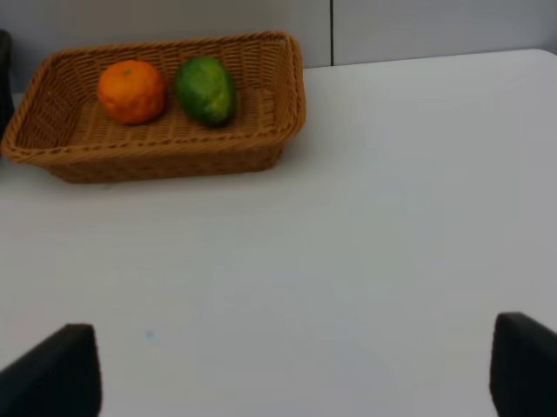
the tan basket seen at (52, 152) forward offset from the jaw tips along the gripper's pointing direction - 37 cm
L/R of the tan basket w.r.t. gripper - left
